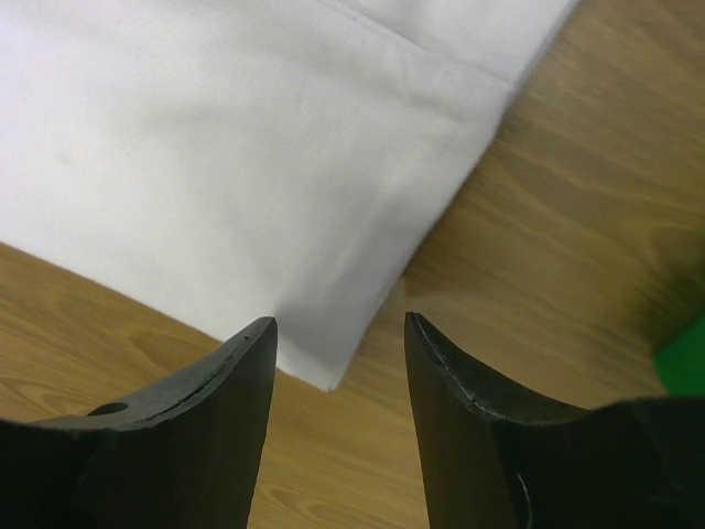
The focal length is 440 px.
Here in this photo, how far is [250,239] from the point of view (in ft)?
0.522

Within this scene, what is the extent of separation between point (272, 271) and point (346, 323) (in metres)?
0.036

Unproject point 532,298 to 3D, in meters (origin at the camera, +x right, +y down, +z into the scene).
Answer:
(0.065, 0.011, 0.158)

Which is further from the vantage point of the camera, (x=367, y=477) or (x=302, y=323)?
(x=367, y=477)

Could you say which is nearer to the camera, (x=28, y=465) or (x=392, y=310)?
(x=28, y=465)

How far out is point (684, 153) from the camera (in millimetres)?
127

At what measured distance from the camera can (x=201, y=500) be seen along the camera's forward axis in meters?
0.075

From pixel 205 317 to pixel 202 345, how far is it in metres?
0.016

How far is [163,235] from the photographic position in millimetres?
162

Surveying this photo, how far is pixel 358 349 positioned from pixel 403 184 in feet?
0.240

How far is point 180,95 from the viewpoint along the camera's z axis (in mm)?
135

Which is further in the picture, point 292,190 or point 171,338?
point 171,338

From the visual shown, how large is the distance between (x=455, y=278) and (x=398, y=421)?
3.16 inches

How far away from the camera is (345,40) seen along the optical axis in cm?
12.2

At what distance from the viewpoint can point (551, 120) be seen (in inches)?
4.99

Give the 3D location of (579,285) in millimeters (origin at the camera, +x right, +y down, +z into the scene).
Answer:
(80, 6, 153)

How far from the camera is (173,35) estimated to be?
0.127 meters

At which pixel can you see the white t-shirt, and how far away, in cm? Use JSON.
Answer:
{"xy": [220, 165], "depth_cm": 14.6}
